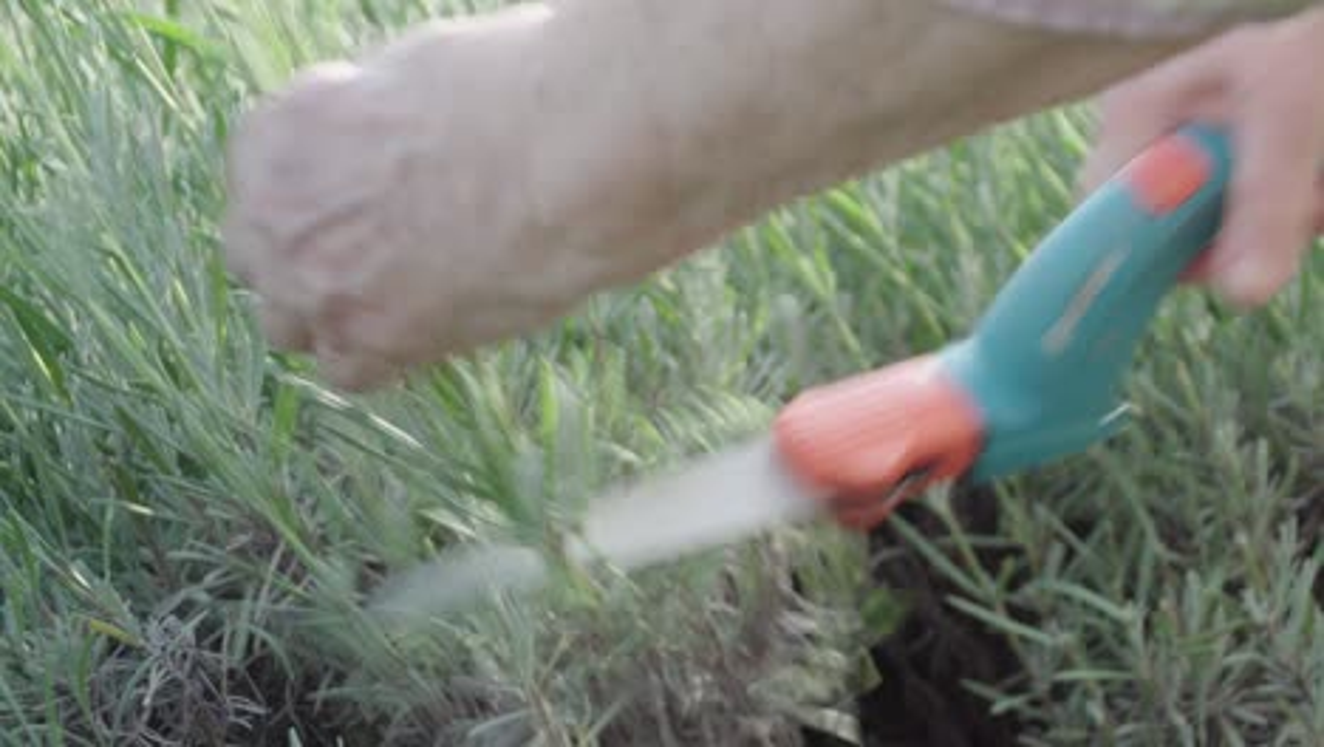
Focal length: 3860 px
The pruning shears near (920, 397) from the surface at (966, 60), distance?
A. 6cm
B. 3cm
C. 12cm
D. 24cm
D.
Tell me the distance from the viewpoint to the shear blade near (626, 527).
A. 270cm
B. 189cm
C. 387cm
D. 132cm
D.
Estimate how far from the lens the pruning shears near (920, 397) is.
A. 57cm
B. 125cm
B.
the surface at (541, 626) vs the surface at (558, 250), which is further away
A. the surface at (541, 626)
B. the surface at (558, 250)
A.
